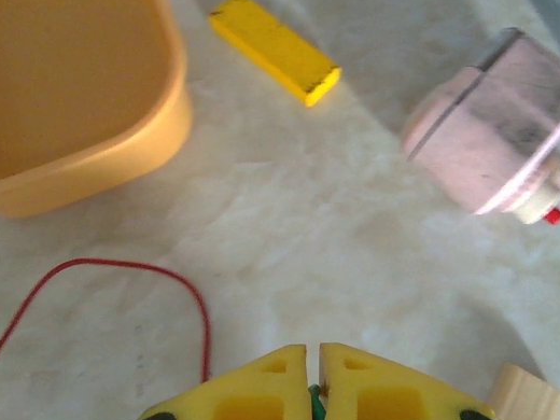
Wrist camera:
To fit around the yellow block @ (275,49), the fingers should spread 3.1 centimetres.
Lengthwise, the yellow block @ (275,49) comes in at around 9.3 centimetres.
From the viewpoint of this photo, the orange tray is 27.8 centimetres away.
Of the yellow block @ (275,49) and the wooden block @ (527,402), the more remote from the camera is the yellow block.
